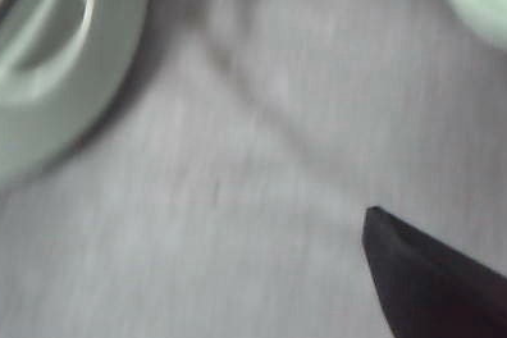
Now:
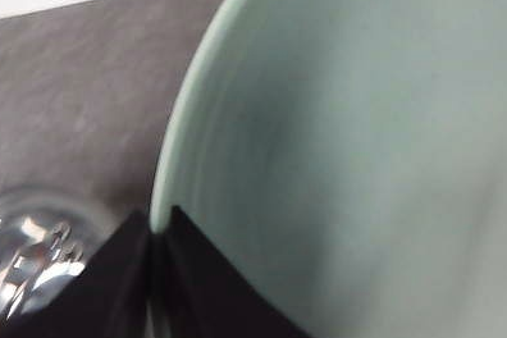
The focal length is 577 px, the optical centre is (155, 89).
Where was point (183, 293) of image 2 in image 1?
on the gripper
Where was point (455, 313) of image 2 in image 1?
out of view
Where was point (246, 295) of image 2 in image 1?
on the gripper
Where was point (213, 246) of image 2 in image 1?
on the gripper
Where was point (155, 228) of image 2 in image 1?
on the gripper
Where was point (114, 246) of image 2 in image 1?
on the gripper
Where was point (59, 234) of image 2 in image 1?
out of view
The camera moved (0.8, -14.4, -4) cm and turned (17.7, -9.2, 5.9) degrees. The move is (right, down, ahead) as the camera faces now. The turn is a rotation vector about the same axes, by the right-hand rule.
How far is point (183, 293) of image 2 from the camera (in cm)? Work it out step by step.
Match in image 1: it moves with the camera, so can't triangulate
Estimated depth ≈ 9.1 cm
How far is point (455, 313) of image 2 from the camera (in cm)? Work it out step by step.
Match in image 1: out of view, so can't triangulate
Estimated depth ≈ 17.1 cm
